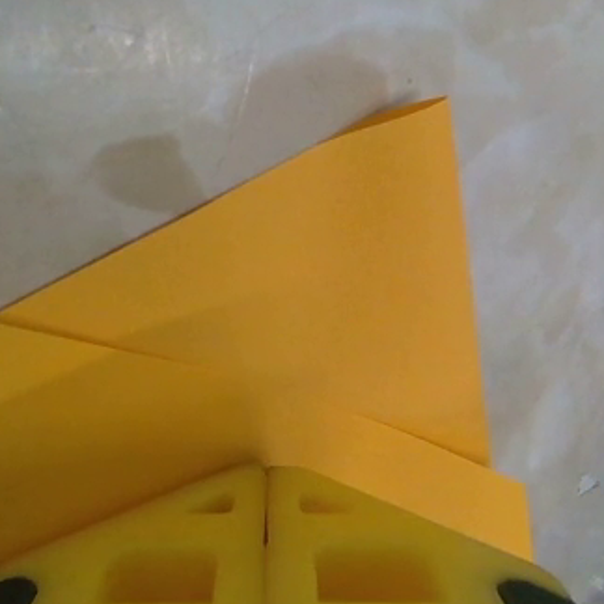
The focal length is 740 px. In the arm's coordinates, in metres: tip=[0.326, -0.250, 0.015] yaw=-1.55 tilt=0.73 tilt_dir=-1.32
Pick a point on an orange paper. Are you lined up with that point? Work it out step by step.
Orange paper: at (235, 323)
Going straight down, the gripper lands at: (259, 498)
Gap right in the image ≈ -0.004 m
Gap up in the image ≈ 0.027 m
Image right, in the arm's axes = (cos(yaw), sin(yaw)) = (cos(-1.55), sin(-1.55)) = (0.021, -1.000)
Image up, in the arm's axes = (-sin(yaw), cos(yaw)) = (1.000, 0.021)
Move = gap right × image right + gap up × image up = -0.004 × (0.021, -1.000) + 0.027 × (1.000, 0.021) = (0.027, 0.005) m
Target = tip + move = (0.326, -0.250) + (0.027, 0.005) = (0.353, -0.245) m
Distance to move = √(0.027² + 0.005²) = 0.027 m
Lined up (within 0.02 m)? 0.027 ≥ 0.02, so no
